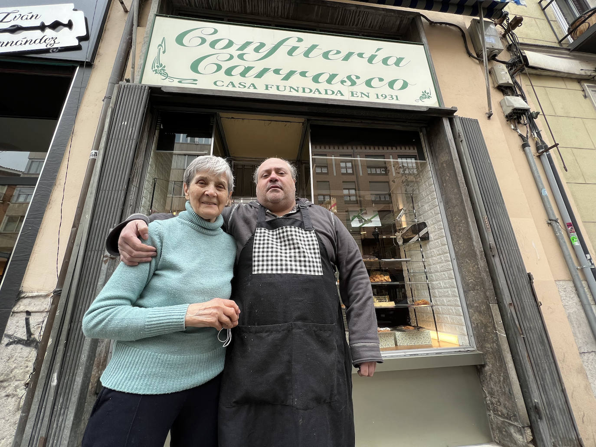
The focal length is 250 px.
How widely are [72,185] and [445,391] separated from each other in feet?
14.5

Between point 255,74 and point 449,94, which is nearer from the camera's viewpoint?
point 255,74

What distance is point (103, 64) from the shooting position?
319 cm

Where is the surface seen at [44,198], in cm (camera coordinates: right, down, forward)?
(-264, -26, 260)

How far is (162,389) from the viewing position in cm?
98

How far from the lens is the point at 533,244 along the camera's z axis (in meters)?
3.08

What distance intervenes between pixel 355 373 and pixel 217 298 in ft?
6.40

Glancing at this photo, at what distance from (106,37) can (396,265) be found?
16.6ft

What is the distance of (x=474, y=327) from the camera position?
2.68 meters

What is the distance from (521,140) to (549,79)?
7.20ft

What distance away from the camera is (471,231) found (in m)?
2.76

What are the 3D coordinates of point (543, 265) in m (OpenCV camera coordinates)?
(2.97, 0.51, 3.02)

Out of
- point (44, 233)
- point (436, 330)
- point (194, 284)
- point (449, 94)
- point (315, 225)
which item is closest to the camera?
point (194, 284)

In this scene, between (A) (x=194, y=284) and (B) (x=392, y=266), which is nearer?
(A) (x=194, y=284)

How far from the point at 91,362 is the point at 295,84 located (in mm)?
3437

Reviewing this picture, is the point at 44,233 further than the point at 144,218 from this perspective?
Yes

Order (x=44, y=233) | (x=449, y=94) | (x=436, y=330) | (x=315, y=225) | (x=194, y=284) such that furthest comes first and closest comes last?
(x=449, y=94) → (x=436, y=330) → (x=44, y=233) → (x=315, y=225) → (x=194, y=284)

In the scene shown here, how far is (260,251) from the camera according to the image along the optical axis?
135 cm

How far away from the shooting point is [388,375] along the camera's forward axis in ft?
8.04

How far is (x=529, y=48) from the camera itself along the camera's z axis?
4762mm

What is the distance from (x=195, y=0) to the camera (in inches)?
142

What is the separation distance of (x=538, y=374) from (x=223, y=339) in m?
2.93

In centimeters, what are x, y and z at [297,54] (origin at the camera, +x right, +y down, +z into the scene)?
(-1, -223, 329)
